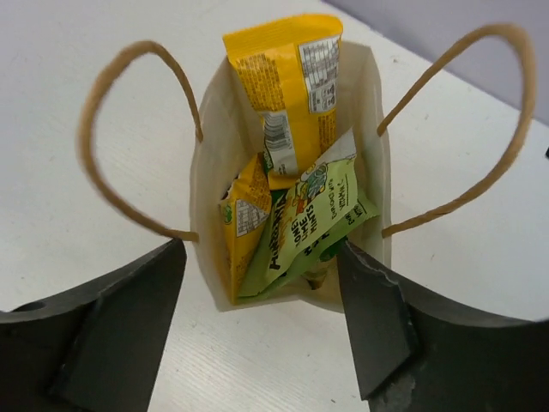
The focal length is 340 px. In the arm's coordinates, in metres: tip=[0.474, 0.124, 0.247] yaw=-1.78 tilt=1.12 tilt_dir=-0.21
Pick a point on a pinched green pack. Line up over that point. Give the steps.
Pinched green pack: at (322, 196)
Spot straight below the gripper: (265, 260)
Gap right in the picture ≈ 0.033 m
Gap up in the picture ≈ 0.033 m
Picture right, in the arm's axes = (cos(yaw), sin(yaw)) = (cos(-1.78), sin(-1.78)) = (-0.208, -0.978)
Picture up, in the arm's axes = (-sin(yaw), cos(yaw)) = (0.978, -0.208)
Move = gap right × picture right + gap up × picture up = 0.033 × (-0.208, -0.978) + 0.033 × (0.978, -0.208) = (0.025, -0.039) m
New position = tip + move = (0.474, 0.124) + (0.025, -0.039) = (0.499, 0.085) m
Length of the move = √(0.025² + (-0.039)²) = 0.046 m
Already lined up (within 0.02 m)? 0.046 ≥ 0.02, so no
